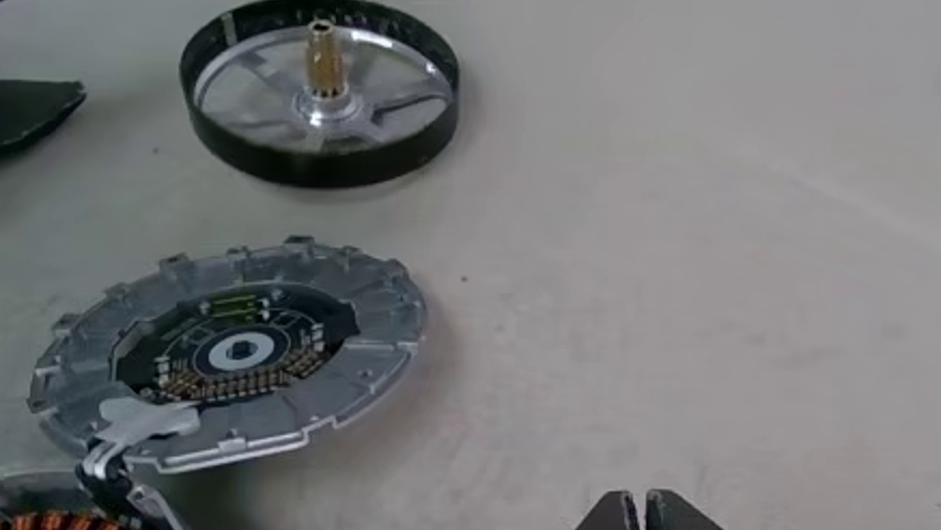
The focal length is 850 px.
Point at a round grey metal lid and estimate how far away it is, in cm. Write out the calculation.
Location: (242, 352)
Opposite edges: (31, 393), (424, 314)
Apparent size = √((424 - 31)² + (393 - 314)²) = 401 px
Physical size ≈ 8.7 cm
Distance from the camera = focal length × physical size / apparent size = 850 × 8.7 / 401 = 18.4 cm
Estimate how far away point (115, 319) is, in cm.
20.4
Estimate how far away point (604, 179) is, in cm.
24.8
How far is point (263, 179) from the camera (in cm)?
25.7
